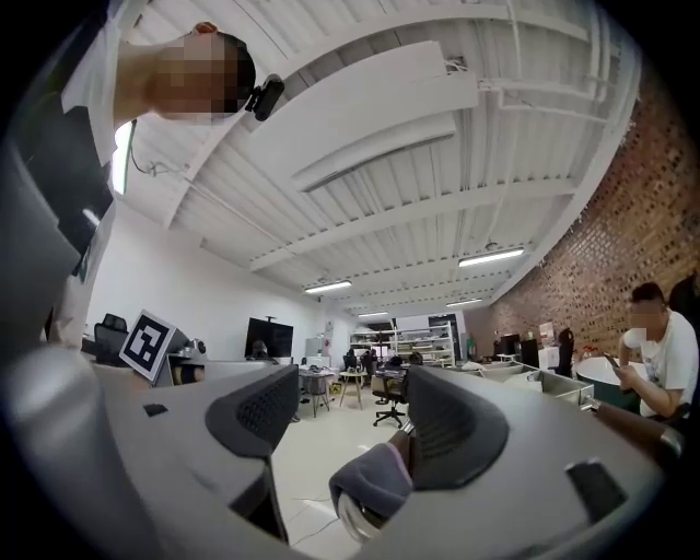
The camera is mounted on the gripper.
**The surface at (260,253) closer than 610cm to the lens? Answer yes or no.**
Yes.

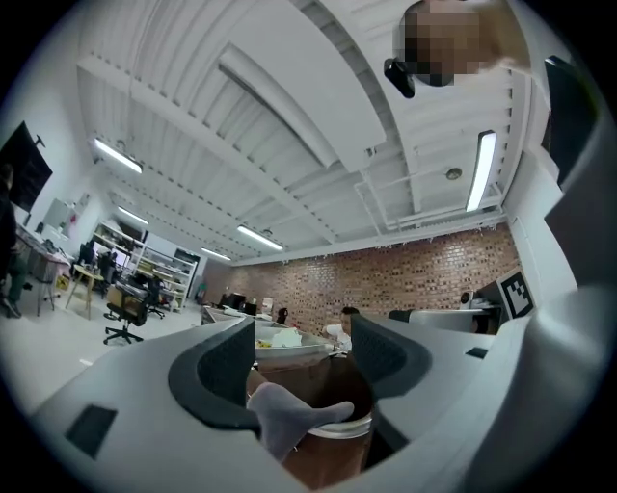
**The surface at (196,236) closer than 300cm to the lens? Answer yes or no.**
No.

